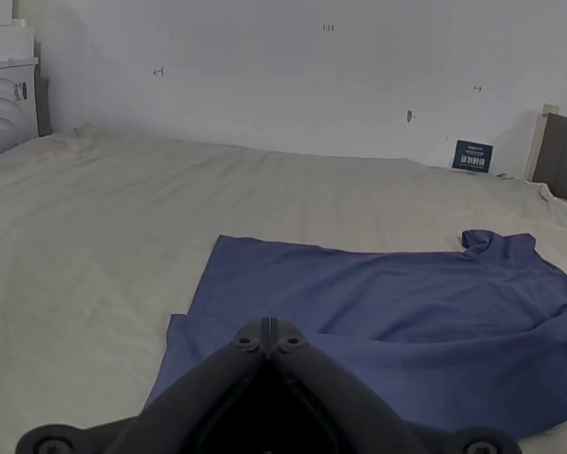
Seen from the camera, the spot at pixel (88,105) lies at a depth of 113.5cm.
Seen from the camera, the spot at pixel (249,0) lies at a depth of 90.9cm.
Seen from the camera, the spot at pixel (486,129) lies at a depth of 104.0cm.
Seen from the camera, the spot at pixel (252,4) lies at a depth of 91.5cm.
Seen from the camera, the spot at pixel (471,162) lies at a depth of 110.7cm.
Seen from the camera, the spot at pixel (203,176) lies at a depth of 76.3cm.
